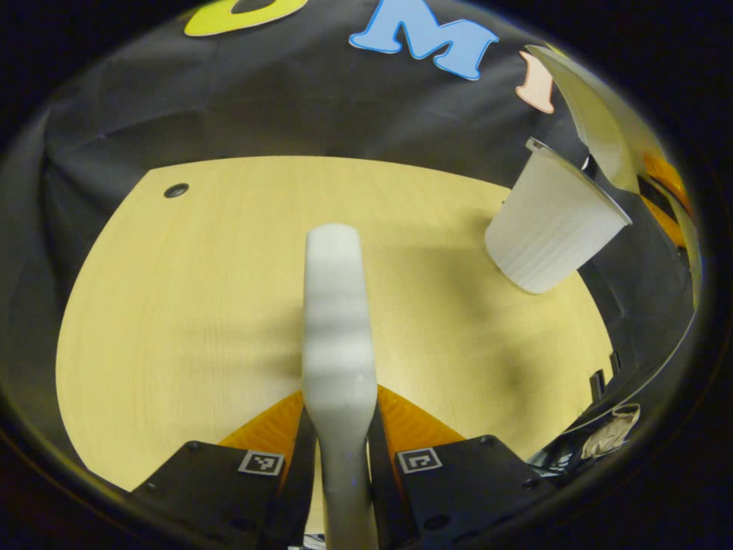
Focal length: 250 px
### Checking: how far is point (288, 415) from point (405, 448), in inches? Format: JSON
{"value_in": 2.4}

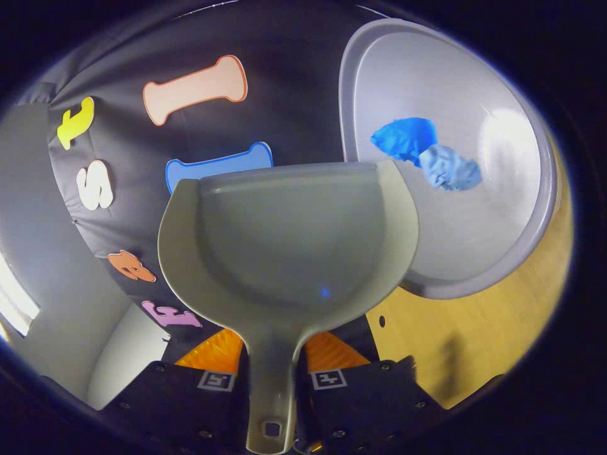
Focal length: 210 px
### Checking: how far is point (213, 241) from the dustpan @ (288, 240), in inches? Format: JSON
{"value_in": 2.5}

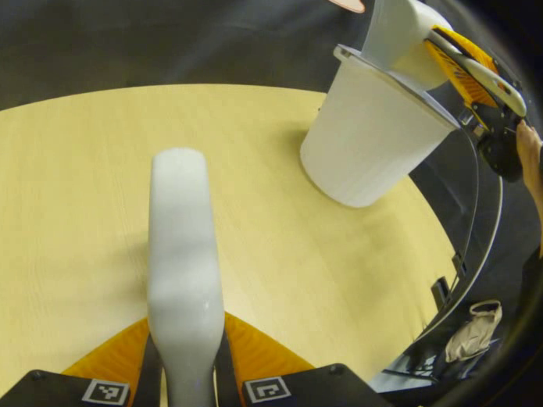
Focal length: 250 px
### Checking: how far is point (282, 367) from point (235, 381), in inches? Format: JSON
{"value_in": 0.9}

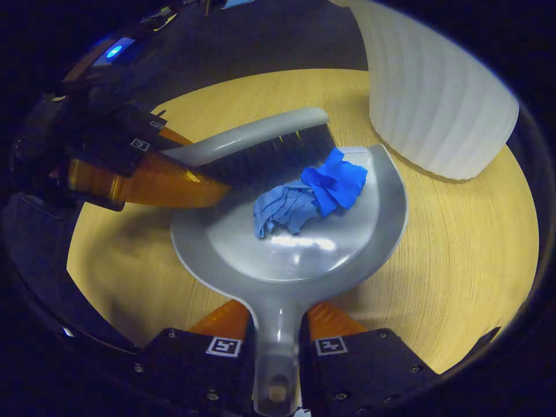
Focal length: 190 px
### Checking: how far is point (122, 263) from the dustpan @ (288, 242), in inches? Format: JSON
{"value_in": 10.1}

